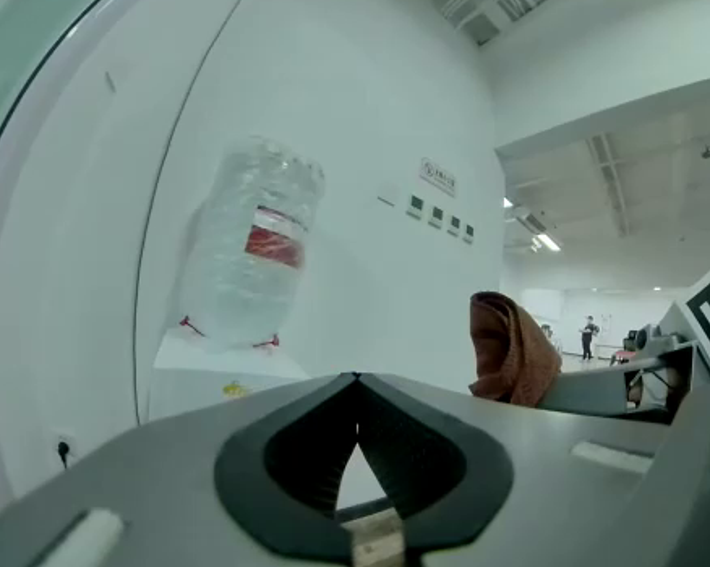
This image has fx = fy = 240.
The distance between the lens and the bottle near (x=256, y=266) is 44.8 cm.
The distance between the lens and the cloth near (x=511, y=350) is 14.7 cm.
The distance between the lens and the surface at (x=425, y=190) is 100.5 cm.
The distance between the lens and the surface at (x=477, y=162) is 121.5 cm.
The distance between the lens and the surface at (x=386, y=247) is 91.1 cm.
The distance between the lens and the surface at (x=406, y=360) is 98.0 cm.
